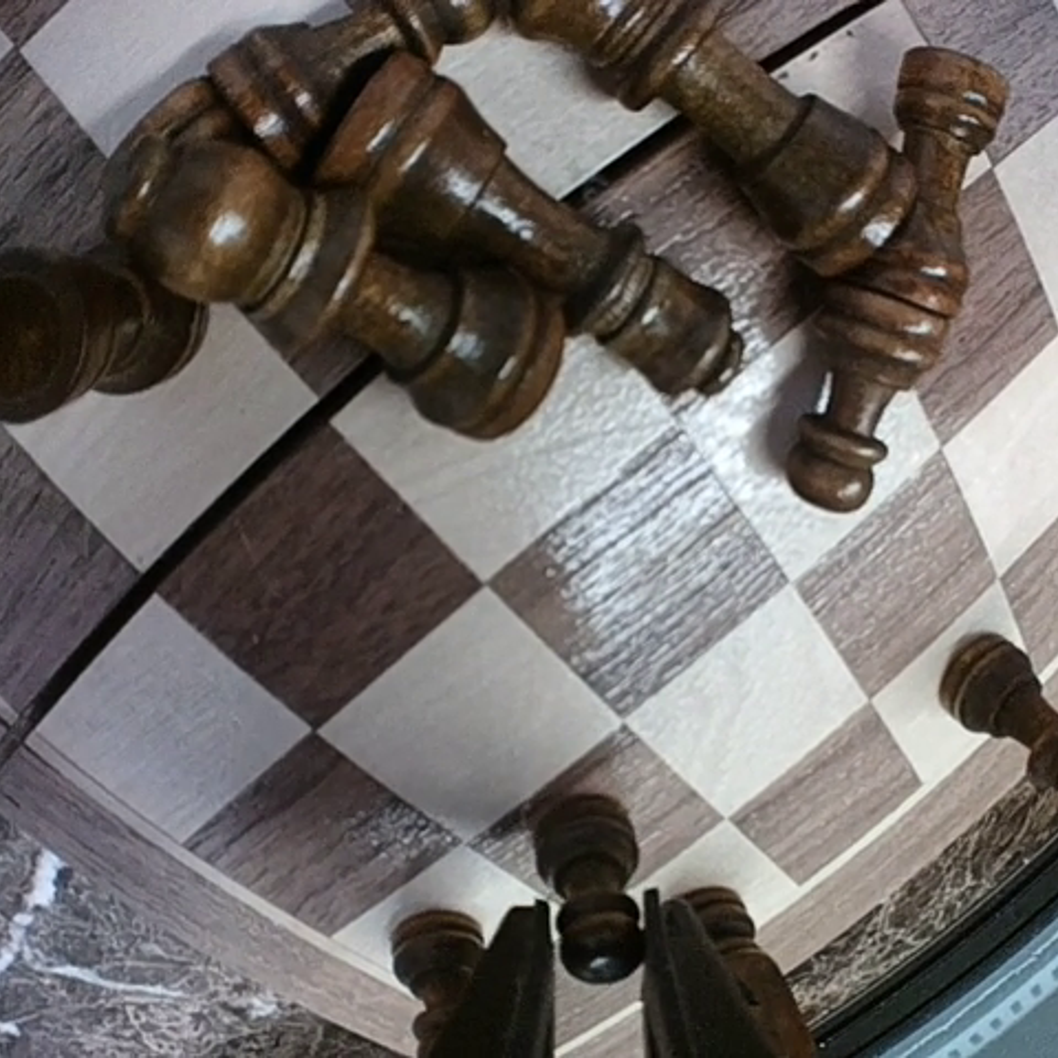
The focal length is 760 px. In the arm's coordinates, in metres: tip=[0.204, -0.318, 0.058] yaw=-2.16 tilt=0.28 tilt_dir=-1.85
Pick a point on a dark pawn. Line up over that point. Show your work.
Dark pawn: pixel (992, 695)
Spot straight below the gripper: (599, 933)
Gap right in the picture ≈ 0.070 m
Gap up in the picture ≈ 0.018 m
Picture right, in the arm's axes = (cos(yaw), sin(yaw)) = (cos(-2.16), sin(-2.16)) = (-0.556, -0.831)
Picture up, in the arm's axes = (-sin(yaw), cos(yaw)) = (0.831, -0.556)
Move = gap right × picture right + gap up × picture up = 0.070 × (-0.556, -0.831) + 0.018 × (0.831, -0.556) = (-0.024, -0.068) m
New position = tip + move = (0.204, -0.318) + (-0.024, -0.068) = (0.180, -0.386) m
Length of the move = √((-0.024)² + (-0.068)²) = 0.072 m
Lined up before moving (within 0.02 m)? 0.072 ≥ 0.02, so no
